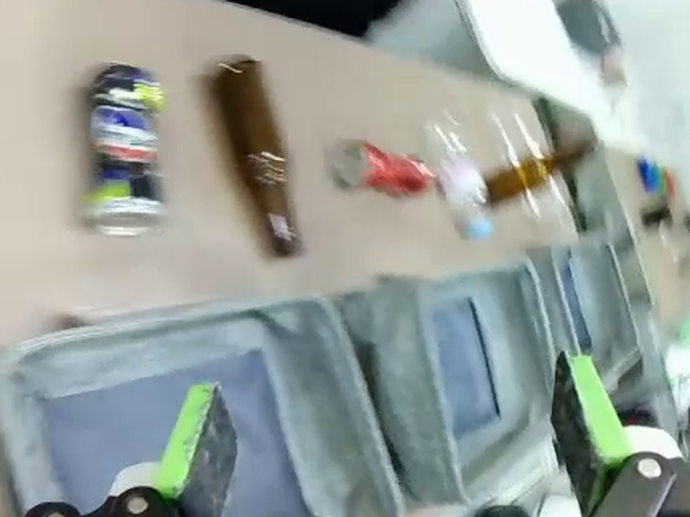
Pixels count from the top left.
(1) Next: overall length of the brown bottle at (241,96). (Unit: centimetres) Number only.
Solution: 19.4
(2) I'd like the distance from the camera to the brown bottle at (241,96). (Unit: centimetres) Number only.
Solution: 54.3
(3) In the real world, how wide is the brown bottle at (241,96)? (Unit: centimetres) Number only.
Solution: 4.6
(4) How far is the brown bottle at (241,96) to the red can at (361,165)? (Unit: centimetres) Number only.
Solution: 16.4
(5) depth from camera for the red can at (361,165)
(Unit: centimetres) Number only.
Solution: 64.9
